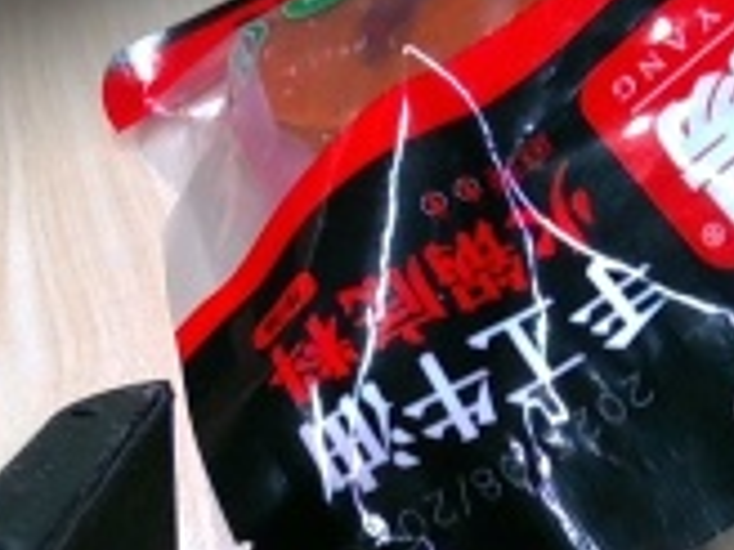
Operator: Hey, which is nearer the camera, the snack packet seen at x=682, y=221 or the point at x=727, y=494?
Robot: point at x=727, y=494
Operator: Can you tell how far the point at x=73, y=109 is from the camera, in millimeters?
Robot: 214
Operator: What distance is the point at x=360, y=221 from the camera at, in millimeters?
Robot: 116
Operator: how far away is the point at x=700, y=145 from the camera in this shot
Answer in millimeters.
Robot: 108
